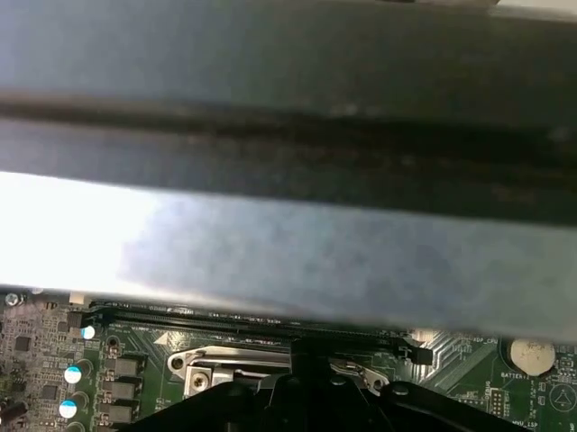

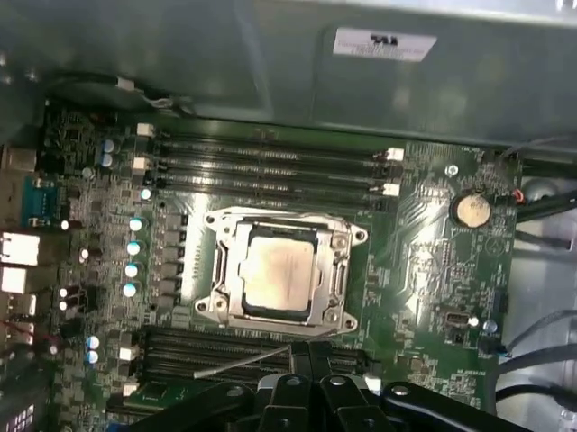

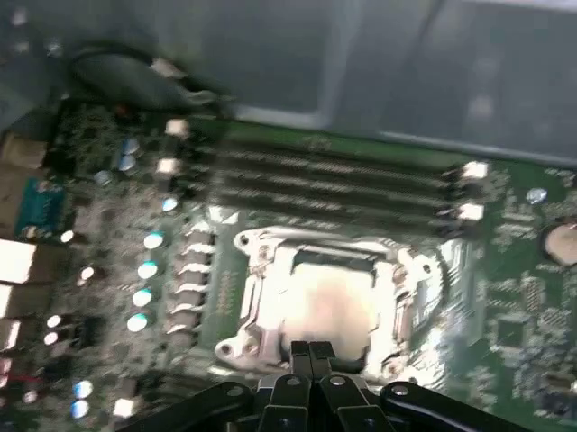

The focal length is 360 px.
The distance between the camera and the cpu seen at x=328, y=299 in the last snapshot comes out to 176 millimetres.
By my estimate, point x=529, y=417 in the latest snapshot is 174 millimetres from the camera.
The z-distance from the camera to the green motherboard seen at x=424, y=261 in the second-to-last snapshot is 226 millimetres.
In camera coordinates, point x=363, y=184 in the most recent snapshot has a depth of 188 millimetres.
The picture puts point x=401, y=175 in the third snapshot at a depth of 188 millimetres.
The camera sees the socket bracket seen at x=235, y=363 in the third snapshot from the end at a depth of 164 millimetres.
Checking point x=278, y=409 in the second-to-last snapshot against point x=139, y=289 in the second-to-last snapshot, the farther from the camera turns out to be point x=139, y=289 in the second-to-last snapshot.
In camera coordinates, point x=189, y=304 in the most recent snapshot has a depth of 179 millimetres.
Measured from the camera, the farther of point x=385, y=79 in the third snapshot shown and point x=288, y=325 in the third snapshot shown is point x=288, y=325 in the third snapshot shown.
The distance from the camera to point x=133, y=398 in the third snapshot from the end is 165 millimetres.
